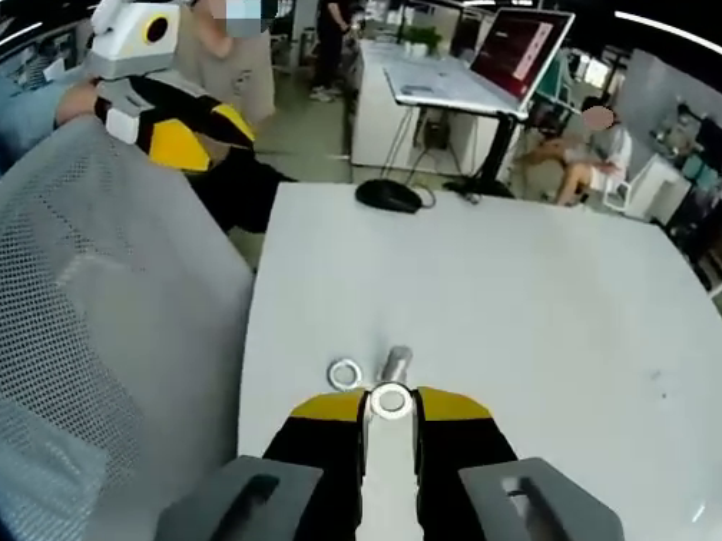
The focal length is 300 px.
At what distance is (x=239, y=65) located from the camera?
1.960 ft

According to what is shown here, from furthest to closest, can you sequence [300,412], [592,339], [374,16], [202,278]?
[374,16] → [592,339] → [202,278] → [300,412]

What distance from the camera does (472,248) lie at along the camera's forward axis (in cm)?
45.6

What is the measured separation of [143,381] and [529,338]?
429mm

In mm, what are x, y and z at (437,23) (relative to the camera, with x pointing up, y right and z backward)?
(3641, 1076, -3259)

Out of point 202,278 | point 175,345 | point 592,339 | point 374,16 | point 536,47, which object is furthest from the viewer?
point 374,16

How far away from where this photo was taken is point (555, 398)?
11.33 inches

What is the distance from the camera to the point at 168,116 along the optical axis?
15.1 centimetres

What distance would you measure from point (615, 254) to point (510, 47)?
0.534m

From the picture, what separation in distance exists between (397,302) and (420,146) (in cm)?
215.4

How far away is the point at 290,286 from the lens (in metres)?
0.367

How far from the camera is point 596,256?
1.611 ft

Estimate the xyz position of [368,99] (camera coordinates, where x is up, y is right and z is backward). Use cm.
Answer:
(114.8, 4.0, -180.5)

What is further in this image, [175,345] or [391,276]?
[391,276]

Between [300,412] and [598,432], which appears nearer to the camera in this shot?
[300,412]

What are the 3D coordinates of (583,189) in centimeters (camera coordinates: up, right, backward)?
(56.6, 159.2, -168.7)

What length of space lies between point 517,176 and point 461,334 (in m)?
2.479

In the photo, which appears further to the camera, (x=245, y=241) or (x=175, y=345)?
(x=245, y=241)

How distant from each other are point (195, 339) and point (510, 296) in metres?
0.402

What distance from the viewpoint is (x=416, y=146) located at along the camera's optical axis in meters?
2.248

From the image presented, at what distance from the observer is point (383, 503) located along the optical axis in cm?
21.1

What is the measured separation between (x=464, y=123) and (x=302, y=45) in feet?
10.879

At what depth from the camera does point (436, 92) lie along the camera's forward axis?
1.629 feet
